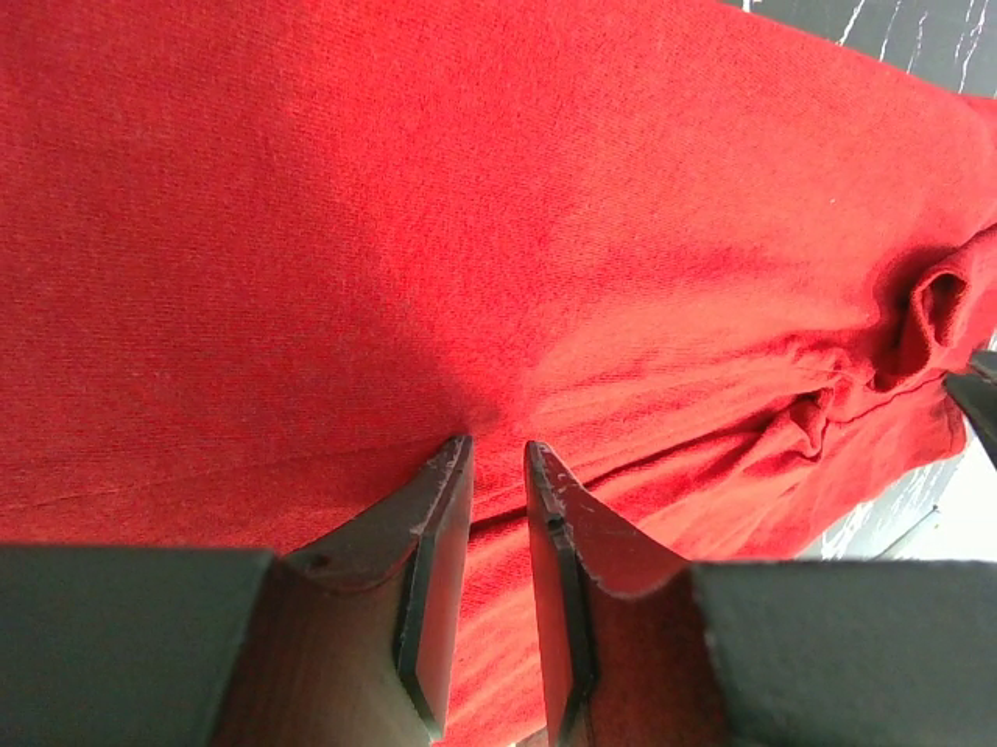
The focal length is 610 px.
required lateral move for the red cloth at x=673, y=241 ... Right
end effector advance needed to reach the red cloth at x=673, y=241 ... 45 millimetres
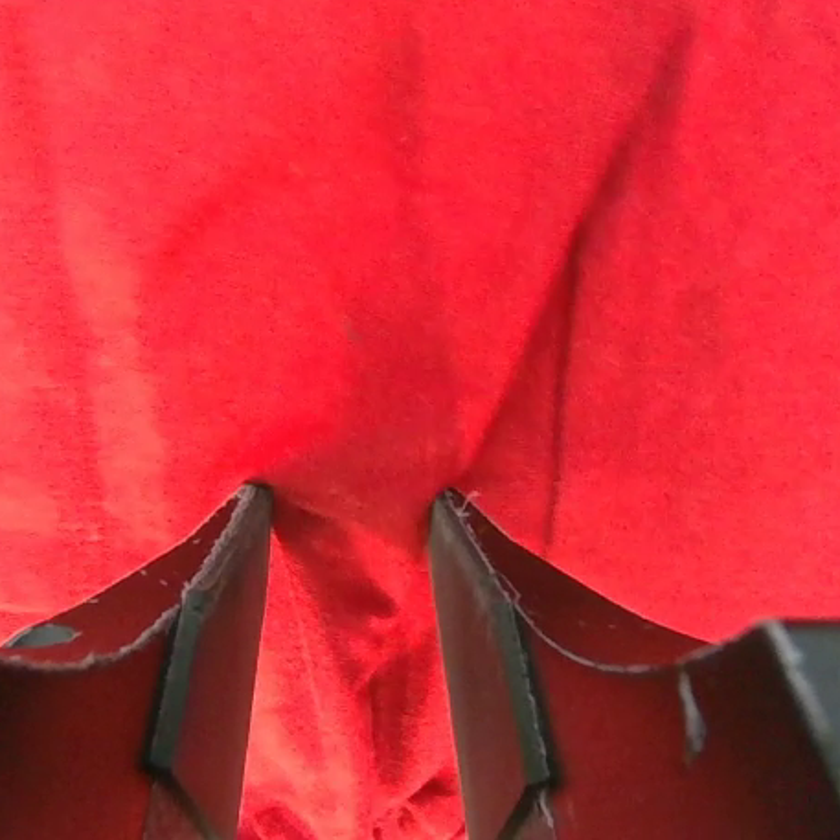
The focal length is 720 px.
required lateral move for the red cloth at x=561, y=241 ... Right
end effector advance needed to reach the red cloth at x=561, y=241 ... 23 millimetres
